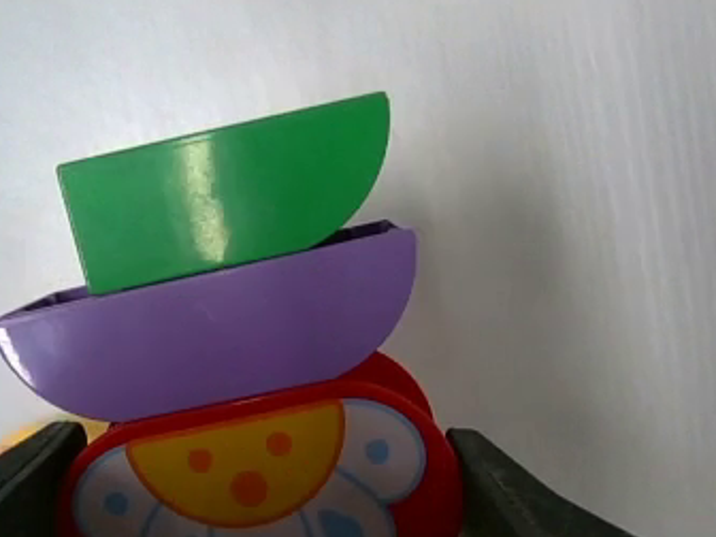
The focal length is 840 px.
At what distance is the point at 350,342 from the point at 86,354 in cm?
3.9

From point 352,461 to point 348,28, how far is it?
13.5cm

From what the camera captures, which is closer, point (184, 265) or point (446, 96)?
point (184, 265)

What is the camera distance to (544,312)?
221mm

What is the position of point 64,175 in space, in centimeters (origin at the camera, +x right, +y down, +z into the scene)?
(-4.1, -1.3, 11.7)

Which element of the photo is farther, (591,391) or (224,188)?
(591,391)

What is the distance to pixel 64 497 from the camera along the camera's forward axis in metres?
0.121

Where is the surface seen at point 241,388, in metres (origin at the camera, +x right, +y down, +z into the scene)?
(-0.017, 0.018, 0.122)

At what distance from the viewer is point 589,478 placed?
221 millimetres

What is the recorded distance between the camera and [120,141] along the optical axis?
0.228m

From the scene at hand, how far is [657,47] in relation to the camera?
21.8cm

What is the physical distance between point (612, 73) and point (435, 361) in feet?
0.277

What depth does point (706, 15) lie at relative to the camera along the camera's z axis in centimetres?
21.7

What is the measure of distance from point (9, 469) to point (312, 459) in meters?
0.044

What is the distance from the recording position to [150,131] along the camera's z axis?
22.8cm

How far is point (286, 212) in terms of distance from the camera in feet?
0.394

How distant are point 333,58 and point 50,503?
14.3cm

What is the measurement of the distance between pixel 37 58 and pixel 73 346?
0.138 meters

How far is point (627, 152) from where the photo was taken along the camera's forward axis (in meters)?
0.219

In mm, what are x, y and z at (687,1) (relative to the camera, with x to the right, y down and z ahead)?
(80, -65, 218)
